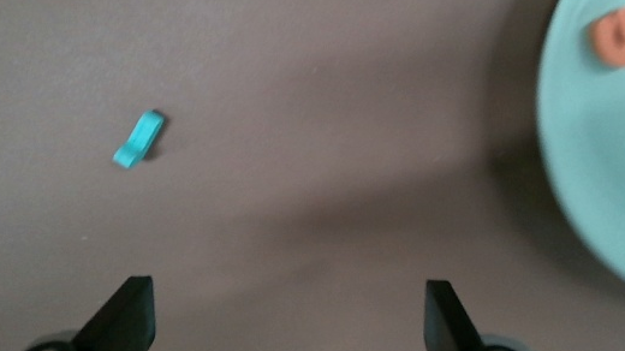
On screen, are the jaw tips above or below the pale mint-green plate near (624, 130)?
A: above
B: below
B
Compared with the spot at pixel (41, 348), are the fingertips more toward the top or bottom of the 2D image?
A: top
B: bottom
A
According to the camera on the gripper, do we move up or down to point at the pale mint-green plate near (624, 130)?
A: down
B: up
B
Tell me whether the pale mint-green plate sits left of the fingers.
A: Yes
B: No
B
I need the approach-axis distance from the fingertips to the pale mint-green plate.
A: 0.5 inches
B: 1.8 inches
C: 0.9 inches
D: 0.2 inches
B
